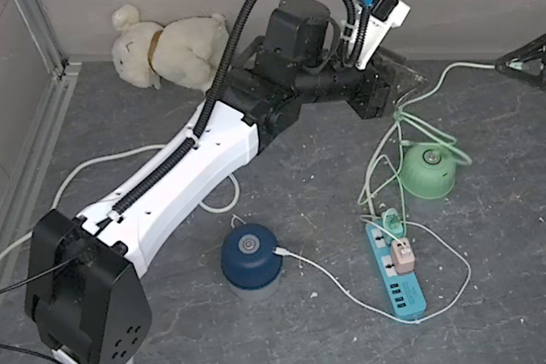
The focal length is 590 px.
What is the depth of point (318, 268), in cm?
84.2
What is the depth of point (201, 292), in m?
0.911
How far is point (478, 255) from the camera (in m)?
0.954
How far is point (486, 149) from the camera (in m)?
1.089
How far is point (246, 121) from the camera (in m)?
0.571
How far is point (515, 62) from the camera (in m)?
0.676
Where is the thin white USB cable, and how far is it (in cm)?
(465, 260), 93.9 cm
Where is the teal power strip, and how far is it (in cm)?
(405, 298), 87.6 cm
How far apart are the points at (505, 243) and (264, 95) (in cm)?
58.0
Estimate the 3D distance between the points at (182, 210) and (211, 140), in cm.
7.0
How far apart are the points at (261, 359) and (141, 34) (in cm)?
63.7
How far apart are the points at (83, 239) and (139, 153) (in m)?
0.605
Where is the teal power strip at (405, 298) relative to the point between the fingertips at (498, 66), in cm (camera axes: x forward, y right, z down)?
18.4, -7.8, 33.4
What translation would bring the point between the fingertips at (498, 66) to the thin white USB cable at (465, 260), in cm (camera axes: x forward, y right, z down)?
24.7, 2.8, 29.4
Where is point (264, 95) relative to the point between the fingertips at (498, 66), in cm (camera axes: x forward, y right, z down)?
-9.7, -26.9, 3.6
